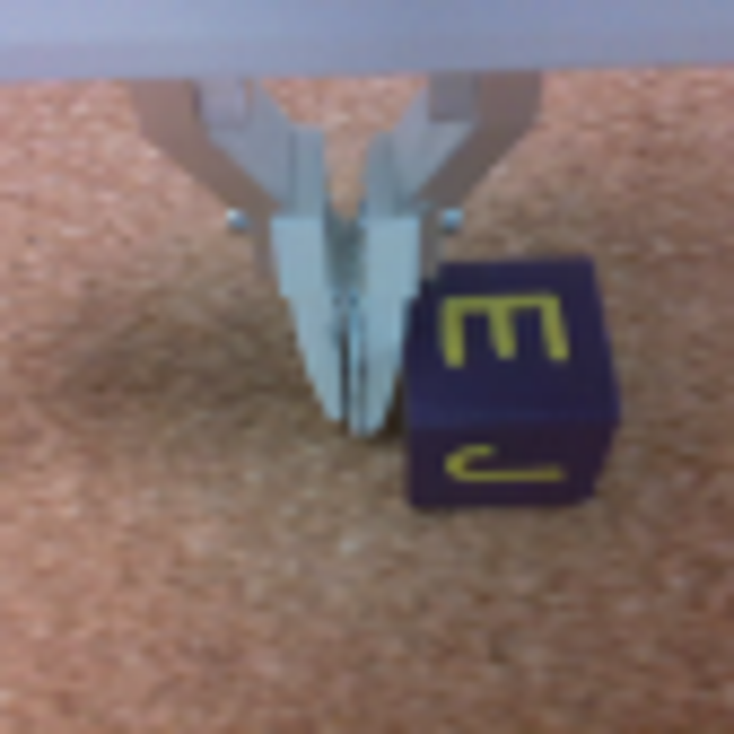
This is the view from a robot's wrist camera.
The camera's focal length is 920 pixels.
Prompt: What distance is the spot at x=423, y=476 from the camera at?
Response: About 24.1 centimetres

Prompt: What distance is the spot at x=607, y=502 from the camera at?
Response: About 17.8 centimetres

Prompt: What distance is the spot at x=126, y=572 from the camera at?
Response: About 17.3 centimetres

